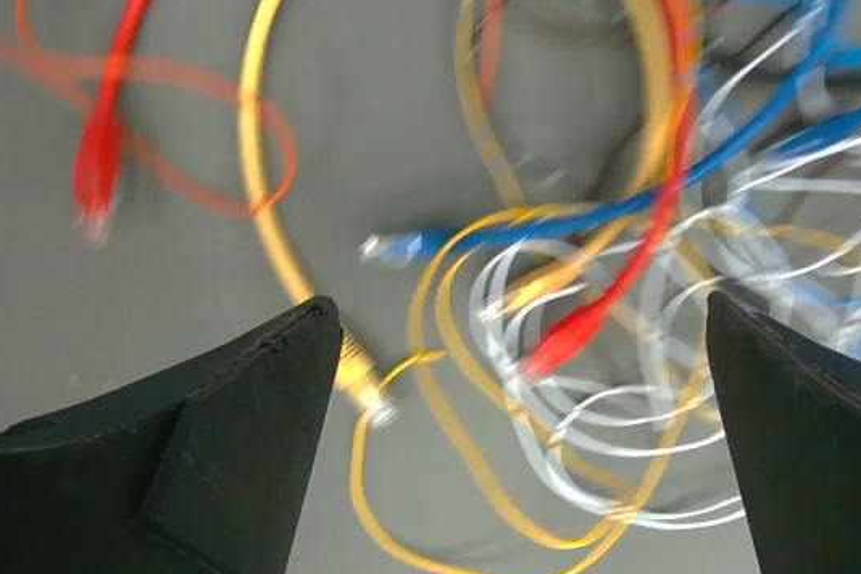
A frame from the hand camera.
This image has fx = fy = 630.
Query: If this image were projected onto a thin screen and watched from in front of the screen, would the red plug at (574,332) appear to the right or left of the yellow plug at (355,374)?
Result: right
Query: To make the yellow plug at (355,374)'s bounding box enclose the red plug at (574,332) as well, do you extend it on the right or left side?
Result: right
